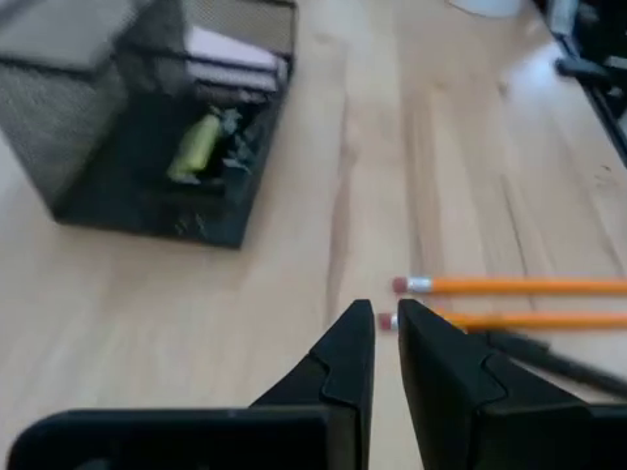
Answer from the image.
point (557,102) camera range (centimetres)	38.2
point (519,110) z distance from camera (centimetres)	36.6
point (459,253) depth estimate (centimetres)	25.6
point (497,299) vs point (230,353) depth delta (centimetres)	3.2
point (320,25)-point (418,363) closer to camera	point (418,363)
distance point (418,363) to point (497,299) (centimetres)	17.5
